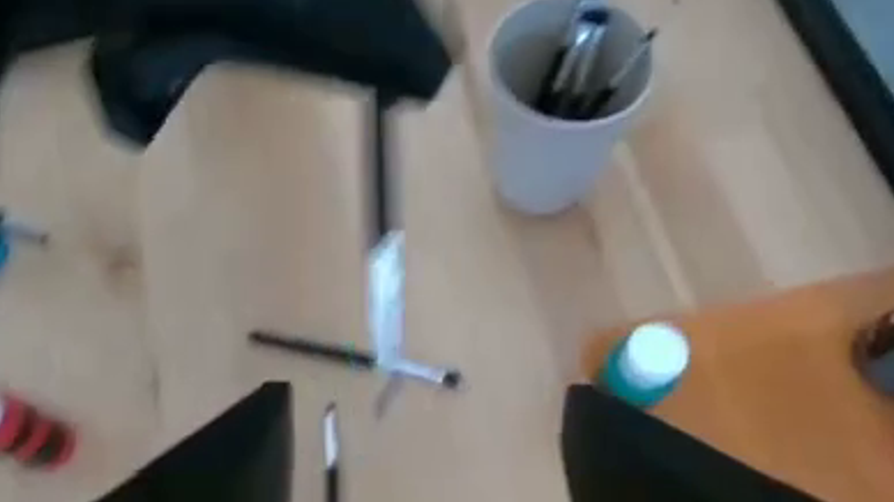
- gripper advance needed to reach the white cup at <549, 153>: 30.5 cm
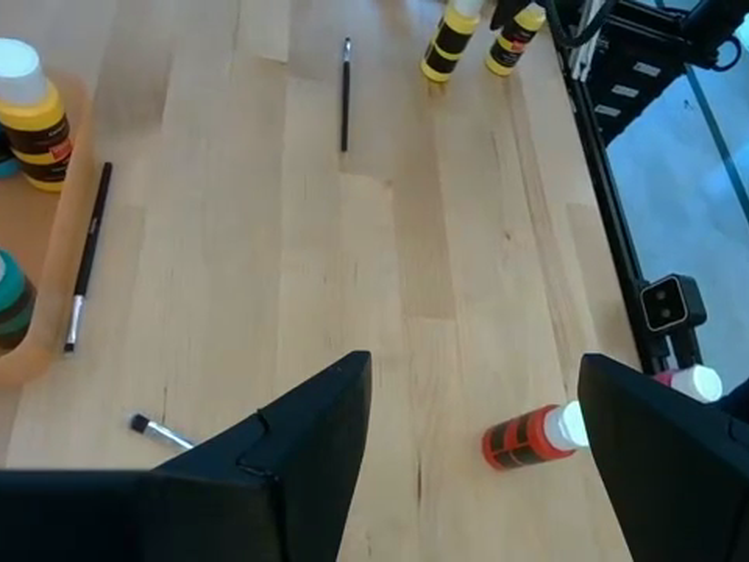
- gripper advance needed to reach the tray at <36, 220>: 22.4 cm
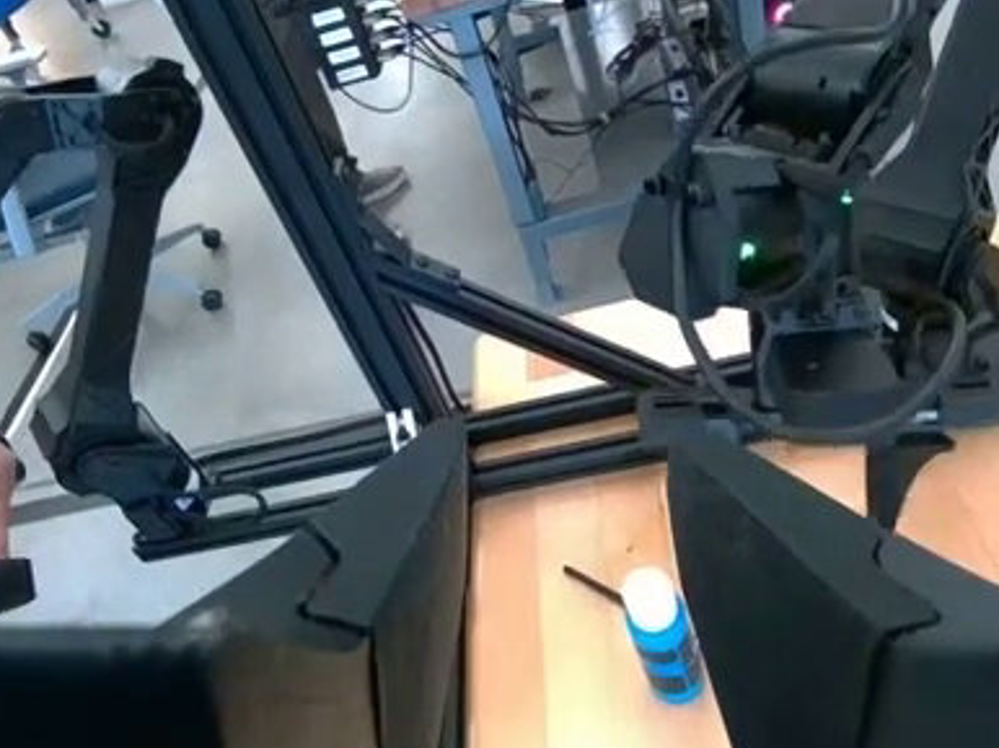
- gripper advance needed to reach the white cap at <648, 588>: 27.1 cm
